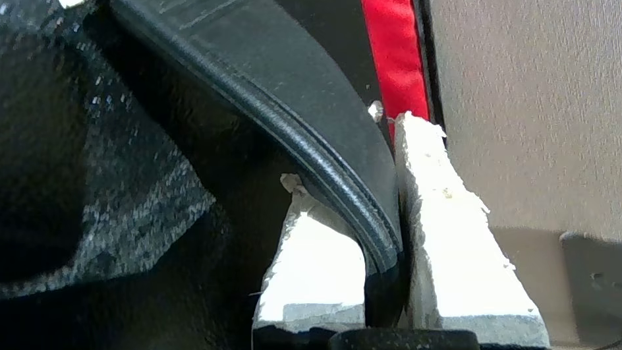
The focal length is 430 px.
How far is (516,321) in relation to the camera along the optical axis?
68 millimetres

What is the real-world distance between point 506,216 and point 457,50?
6.51 inches

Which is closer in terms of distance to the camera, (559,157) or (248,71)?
(248,71)

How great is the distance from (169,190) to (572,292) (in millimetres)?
409

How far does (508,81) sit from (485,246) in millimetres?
232

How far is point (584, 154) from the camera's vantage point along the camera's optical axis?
28.0cm

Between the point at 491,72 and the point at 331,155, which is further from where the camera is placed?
the point at 491,72

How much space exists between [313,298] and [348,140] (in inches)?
1.17

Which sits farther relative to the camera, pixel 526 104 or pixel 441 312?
pixel 526 104

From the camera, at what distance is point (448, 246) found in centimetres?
8.0

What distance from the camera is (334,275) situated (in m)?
0.076

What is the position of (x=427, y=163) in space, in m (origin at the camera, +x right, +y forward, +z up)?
(0.028, 0.100, 0.003)

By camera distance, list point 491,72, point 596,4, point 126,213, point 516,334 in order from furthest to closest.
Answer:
1. point 491,72
2. point 596,4
3. point 126,213
4. point 516,334

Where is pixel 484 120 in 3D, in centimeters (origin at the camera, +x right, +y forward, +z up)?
(13.0, 30.8, 4.1)

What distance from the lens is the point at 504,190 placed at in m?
0.346

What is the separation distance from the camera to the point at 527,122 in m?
0.289

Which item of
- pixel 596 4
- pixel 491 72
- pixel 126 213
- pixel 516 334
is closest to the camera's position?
pixel 516 334

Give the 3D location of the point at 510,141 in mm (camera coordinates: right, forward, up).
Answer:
(149, 308, 25)

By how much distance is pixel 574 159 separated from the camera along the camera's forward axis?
11.34 inches

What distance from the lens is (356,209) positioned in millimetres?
78

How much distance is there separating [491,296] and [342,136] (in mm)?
38

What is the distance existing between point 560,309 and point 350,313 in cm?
42.8

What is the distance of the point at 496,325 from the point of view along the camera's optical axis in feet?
0.223
